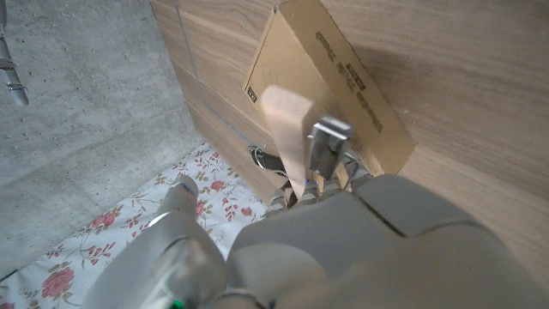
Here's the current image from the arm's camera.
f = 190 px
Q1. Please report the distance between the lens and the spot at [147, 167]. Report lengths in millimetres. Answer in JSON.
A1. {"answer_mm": 921}

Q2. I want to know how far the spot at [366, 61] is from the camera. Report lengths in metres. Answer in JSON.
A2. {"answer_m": 0.219}

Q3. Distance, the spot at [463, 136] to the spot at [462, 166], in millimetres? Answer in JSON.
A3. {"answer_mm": 33}

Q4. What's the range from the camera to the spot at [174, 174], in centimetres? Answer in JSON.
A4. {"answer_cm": 87.1}

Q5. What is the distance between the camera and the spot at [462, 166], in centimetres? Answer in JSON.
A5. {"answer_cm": 19.7}

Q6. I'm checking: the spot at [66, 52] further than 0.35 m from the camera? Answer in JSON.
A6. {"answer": true}

